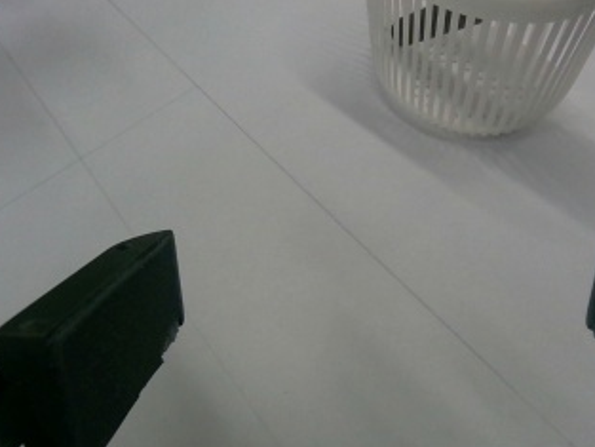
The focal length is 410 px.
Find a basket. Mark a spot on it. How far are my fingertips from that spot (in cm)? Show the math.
Where the fingertips would meet: at (377, 248), depth ~ 11.2 cm
Basket: at (497, 67), depth ~ 19.8 cm
Forward = object depth - fingertip depth = 19.8 - 11.2 = 8.6 cm
Right of the fingertips ~ 6.4 cm
Down from the fingertips ~ -8.2 cm
Distance = sqrt(forward**2 + right**2 + down**2) = sqrt(8.6**2 + 6.4**2 + (-8.2)**2) = 13.5 cm
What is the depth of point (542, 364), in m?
0.18
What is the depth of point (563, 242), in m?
0.21
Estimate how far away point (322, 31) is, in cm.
31.4
